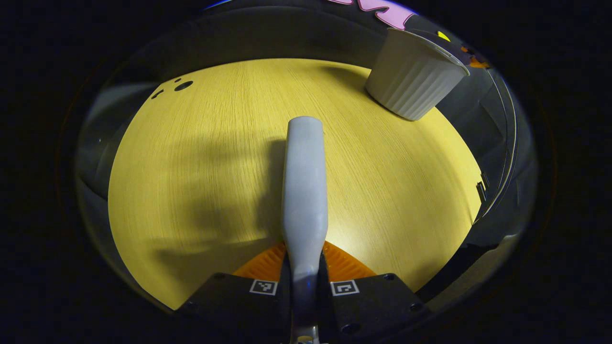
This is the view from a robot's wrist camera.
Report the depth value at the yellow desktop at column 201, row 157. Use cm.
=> Approximately 15.9 cm.
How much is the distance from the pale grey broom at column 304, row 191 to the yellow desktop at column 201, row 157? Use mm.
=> Around 143 mm.
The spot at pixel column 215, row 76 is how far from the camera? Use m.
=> Looks like 0.227 m.
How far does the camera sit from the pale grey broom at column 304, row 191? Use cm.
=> Around 11.5 cm.
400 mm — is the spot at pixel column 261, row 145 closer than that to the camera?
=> Yes
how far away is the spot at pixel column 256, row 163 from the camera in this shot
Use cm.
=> I'd say 17.1 cm.
